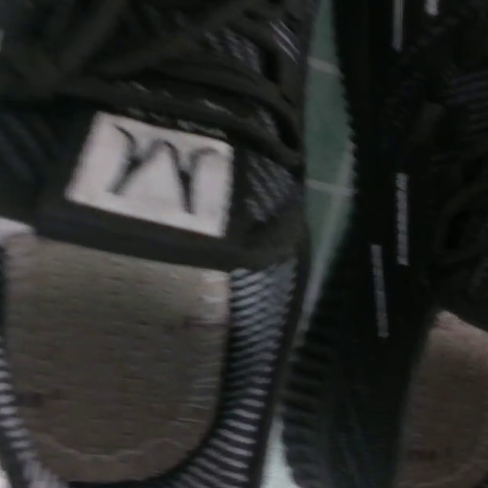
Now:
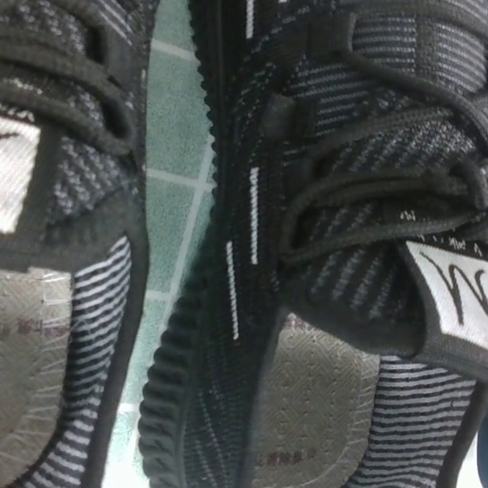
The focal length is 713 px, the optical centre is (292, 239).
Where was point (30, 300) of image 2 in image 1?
[191, 297]
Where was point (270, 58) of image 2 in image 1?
[417, 67]
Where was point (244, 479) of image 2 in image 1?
[394, 472]
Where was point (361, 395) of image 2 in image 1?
out of view
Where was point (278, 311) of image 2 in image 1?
[429, 311]
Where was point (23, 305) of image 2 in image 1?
[185, 303]
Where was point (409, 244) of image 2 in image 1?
out of view
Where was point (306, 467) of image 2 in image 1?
[441, 465]
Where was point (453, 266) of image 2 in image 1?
out of view
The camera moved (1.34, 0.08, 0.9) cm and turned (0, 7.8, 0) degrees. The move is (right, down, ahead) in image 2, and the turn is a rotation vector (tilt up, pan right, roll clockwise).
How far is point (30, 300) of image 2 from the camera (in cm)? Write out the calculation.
Same point in image 1: (191, 297)
Lens distortion: small
Without the rotation = (191, 297) rotated by (0, -7.8, 0) degrees = (89, 299)
Disparity in x = 89 - 30 = 59 px
Pixels from centre = 89 - 292 = -203 px
Depth = (focal length · move right - pixels from centre · move ahead) / disparity = (713 · 1.34 - (-203) · 0.9) / 59 = (955.42 - (-182.7)) / 59 = 1138.12 / 59 = 19.3 cm
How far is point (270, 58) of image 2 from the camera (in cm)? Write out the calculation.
Same point in image 1: (417, 67)
Lens distortion: small
Without the rotation = (417, 67) rotated by (0, -7.8, 0) degrees = (319, 69)
Disparity in x = 319 - 270 = 49 px
Pixels from centre = 319 - 292 = 27 px
Depth = (focal length · move right - pixels from centre · move ahead) / disparity = (713 · 1.34 - 27 · 0.9) / 49 = (955.42 - 24.3) / 49 = 931.12 / 49 = 19.0 cm
